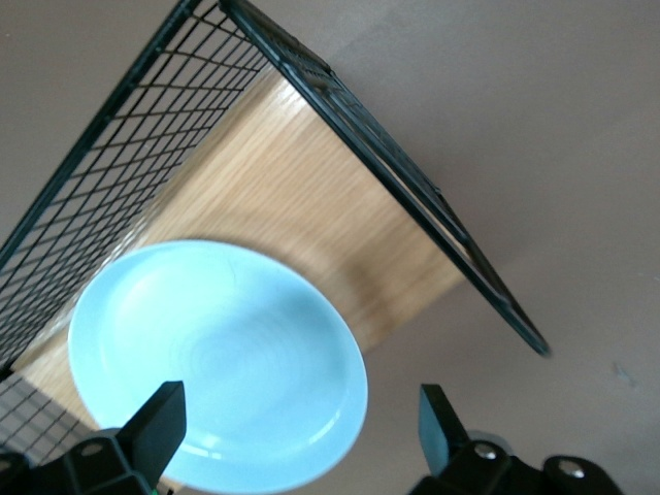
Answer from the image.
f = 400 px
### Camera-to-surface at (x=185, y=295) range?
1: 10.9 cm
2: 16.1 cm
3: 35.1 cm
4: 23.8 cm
4

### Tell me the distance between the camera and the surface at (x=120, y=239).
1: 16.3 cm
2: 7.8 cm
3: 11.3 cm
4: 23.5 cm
4

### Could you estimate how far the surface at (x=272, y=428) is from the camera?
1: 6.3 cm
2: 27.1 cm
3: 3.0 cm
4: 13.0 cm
2

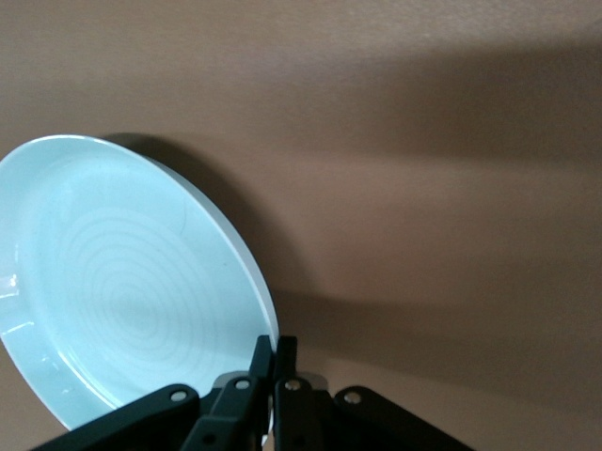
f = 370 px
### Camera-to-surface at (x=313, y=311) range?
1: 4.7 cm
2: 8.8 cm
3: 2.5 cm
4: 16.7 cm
4

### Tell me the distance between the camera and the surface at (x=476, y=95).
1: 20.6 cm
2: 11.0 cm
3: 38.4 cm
2

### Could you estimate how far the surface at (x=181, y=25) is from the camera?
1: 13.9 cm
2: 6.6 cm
1

